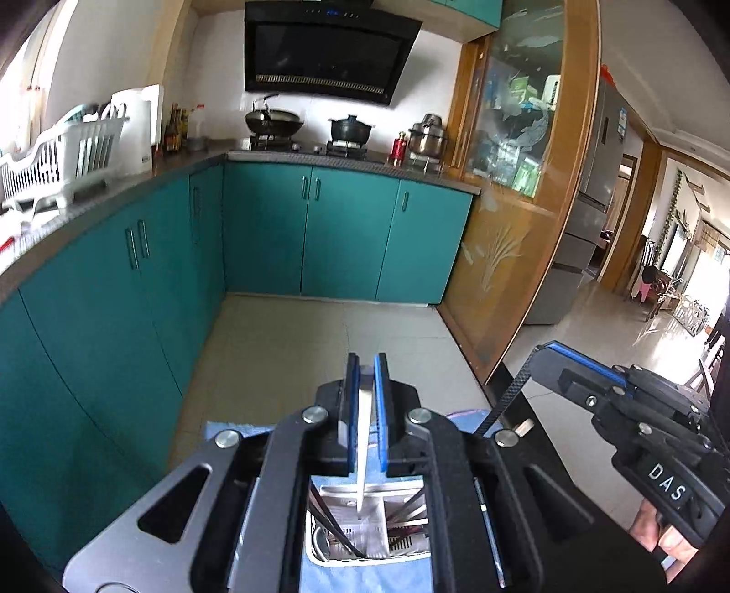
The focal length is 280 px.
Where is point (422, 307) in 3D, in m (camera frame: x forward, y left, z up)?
(1.738, -0.360, -0.110)

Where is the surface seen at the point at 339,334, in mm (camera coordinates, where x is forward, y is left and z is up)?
(1382, 126, -221)

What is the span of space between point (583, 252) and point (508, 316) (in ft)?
3.29

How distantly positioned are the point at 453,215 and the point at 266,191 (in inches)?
37.82

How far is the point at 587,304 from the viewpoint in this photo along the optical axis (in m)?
2.33

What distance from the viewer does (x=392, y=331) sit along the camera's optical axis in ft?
4.84

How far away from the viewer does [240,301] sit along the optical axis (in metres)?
1.42

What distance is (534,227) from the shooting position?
982 millimetres

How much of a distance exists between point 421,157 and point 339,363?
132.4cm

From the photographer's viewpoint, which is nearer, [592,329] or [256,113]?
[256,113]

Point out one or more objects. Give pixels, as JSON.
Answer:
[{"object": "holder", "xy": [365, 550]}]

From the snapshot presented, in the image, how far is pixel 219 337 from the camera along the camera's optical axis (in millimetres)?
1169

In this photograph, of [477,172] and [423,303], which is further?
[423,303]

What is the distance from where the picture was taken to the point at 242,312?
1.35 m

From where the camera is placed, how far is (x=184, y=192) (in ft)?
2.47

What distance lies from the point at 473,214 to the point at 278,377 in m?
1.27

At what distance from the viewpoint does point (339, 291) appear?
1.56m
